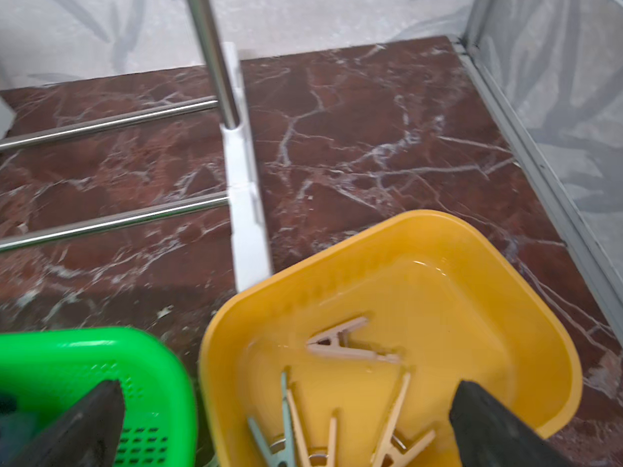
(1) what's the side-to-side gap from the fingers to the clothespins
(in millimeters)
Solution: right by 43 mm
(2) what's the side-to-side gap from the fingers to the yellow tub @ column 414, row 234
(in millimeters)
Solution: right by 115 mm
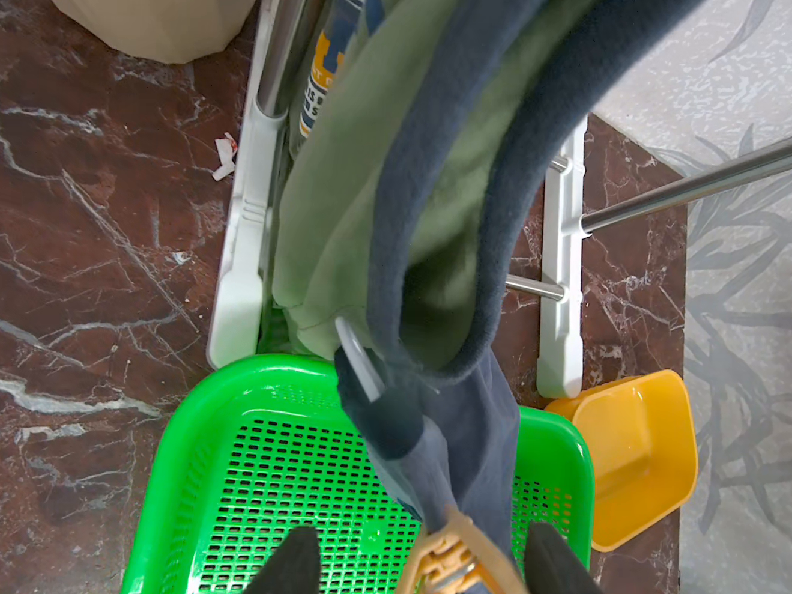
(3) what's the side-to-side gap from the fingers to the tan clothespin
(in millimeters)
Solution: right by 7 mm
